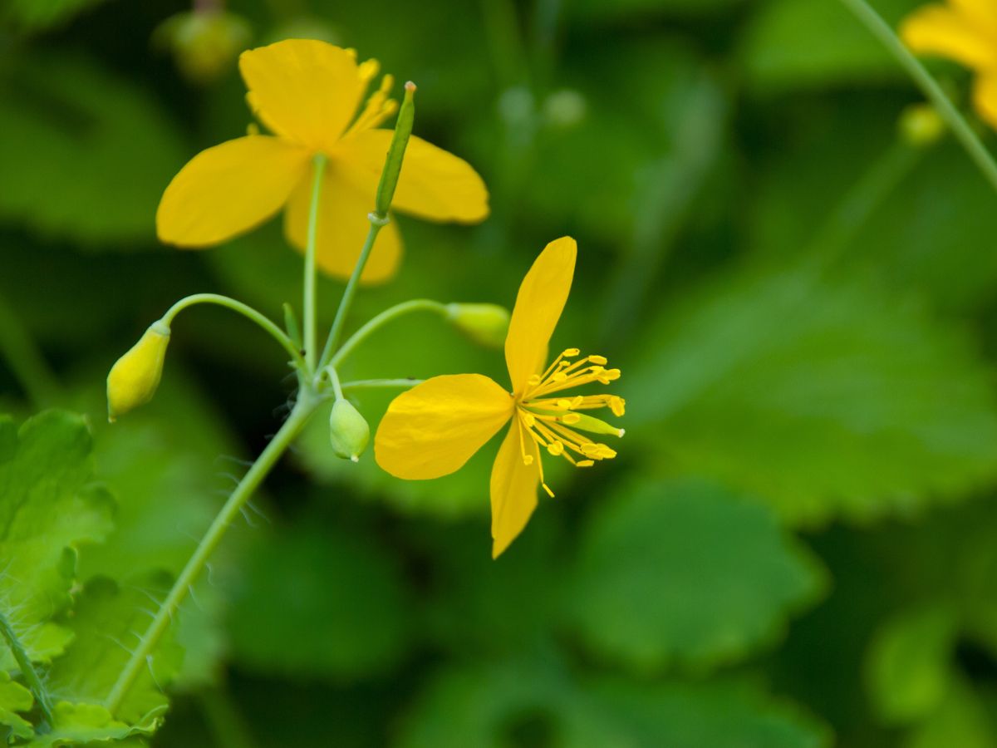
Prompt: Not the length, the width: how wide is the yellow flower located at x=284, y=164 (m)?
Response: Approximately 0.022 m.

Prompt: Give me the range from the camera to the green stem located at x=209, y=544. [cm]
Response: It's roughly 10.4 cm from the lens.

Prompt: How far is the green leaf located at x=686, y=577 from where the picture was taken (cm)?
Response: Depth: 20.2 cm.

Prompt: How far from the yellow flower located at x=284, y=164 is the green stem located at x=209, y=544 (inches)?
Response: Close to 1.3 in.

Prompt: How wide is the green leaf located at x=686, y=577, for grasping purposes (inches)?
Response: Just about 1.2 in.

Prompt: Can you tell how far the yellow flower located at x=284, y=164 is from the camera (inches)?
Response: It's 4.8 in away.

